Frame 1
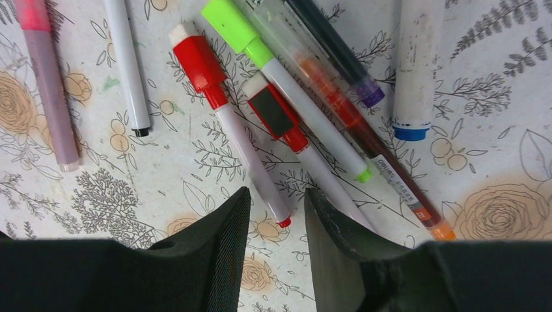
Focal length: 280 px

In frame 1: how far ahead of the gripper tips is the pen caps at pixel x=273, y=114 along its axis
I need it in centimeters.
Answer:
1.7
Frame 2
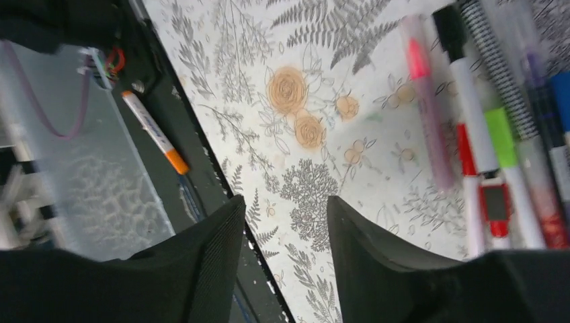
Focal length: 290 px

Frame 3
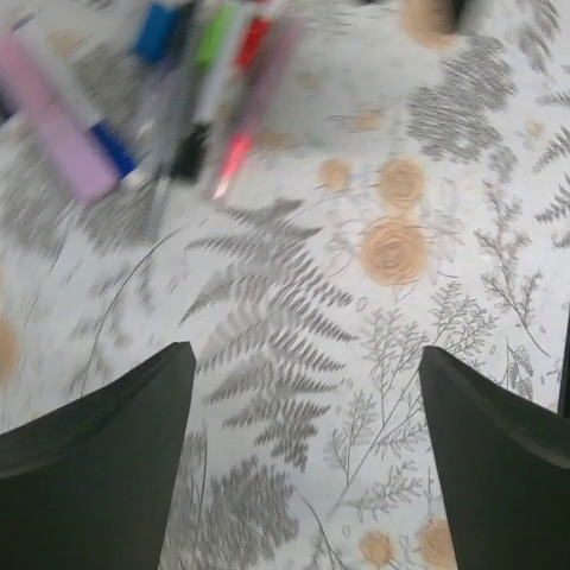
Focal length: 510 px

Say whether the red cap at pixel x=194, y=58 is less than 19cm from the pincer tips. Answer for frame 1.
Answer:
yes
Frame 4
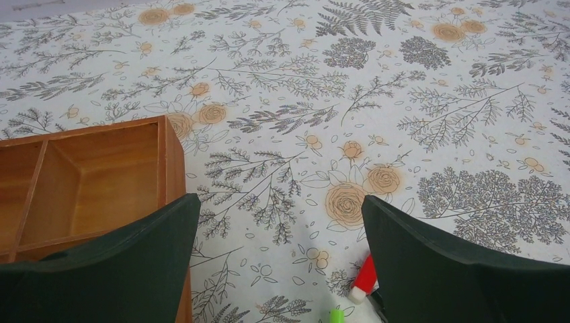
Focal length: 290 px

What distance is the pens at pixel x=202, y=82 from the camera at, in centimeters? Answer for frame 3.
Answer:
29.3
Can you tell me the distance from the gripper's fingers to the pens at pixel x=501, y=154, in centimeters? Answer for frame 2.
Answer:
13.1
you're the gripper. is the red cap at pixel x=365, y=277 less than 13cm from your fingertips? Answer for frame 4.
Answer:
yes
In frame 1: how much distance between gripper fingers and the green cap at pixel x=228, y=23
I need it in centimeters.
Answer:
8.5
